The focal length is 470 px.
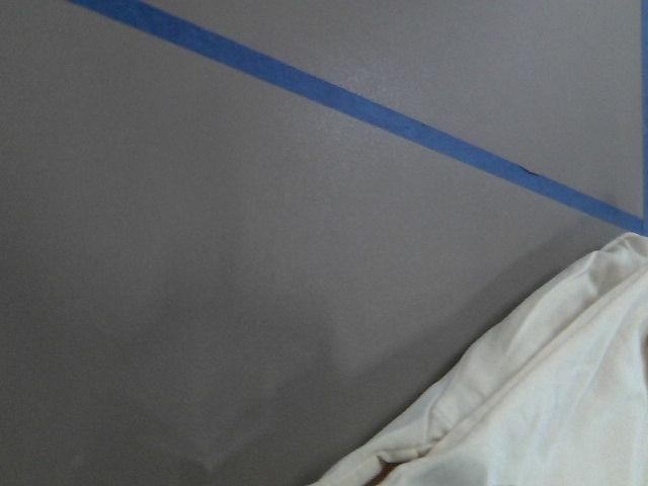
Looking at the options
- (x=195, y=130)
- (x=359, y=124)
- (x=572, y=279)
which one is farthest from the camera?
(x=572, y=279)

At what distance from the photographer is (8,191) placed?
130 millimetres

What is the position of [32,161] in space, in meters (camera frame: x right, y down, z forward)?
(-0.083, -0.024, 0.134)

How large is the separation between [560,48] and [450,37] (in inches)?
3.00

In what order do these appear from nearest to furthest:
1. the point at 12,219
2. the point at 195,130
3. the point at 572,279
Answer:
the point at 12,219 < the point at 195,130 < the point at 572,279

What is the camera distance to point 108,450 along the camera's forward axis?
132 millimetres

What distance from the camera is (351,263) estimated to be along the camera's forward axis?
17.4 cm

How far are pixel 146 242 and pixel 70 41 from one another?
0.07 metres

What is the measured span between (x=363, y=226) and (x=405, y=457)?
0.08m

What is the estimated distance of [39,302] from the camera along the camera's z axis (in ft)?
0.43

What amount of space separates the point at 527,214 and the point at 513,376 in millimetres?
76

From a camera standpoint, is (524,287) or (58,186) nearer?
(58,186)

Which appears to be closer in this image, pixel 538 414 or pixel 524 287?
pixel 538 414

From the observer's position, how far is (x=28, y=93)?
0.446ft

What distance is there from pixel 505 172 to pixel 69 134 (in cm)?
17.5

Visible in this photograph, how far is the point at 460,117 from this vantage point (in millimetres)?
208

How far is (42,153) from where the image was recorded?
135mm

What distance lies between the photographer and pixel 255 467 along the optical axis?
149mm

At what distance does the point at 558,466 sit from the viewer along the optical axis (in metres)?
0.20

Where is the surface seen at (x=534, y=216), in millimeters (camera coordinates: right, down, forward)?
(98, -14, 219)

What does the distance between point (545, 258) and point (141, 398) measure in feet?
0.59

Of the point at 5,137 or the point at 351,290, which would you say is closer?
the point at 5,137

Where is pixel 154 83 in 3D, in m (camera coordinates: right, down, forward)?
(-0.055, -0.052, 0.152)
